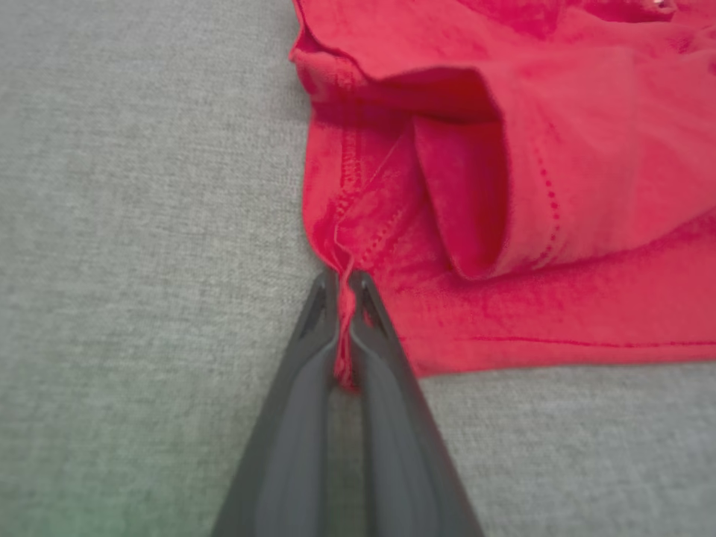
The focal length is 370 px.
### Ranking the point at (667, 268) and the garment located at (547, 187) by distance from the camera, which comes out farther?
the point at (667, 268)

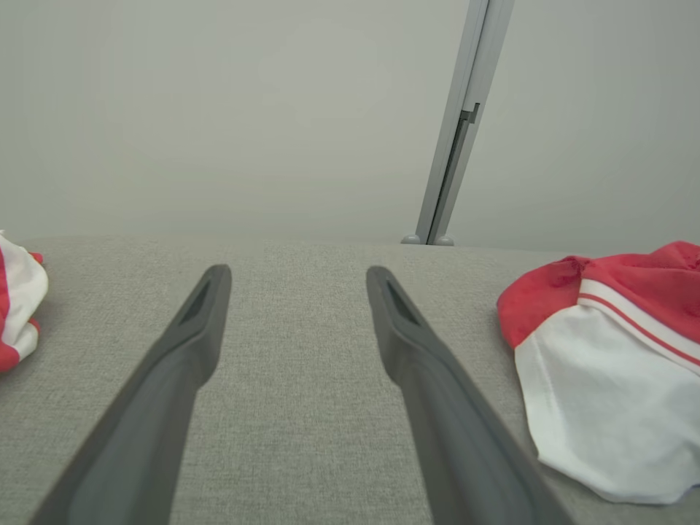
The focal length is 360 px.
### Ranking the point at (407, 168) and the garment located at (638, 378) by distance from the camera, which comes out farther?
the point at (407, 168)

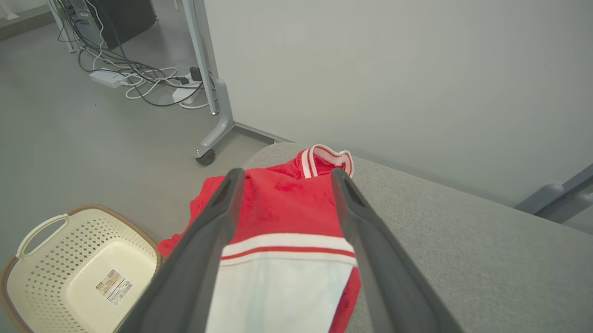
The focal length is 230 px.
### Ranking the basket located at (69, 268) and the point at (151, 77) by distance from the camera, which comes out farther?
the point at (151, 77)

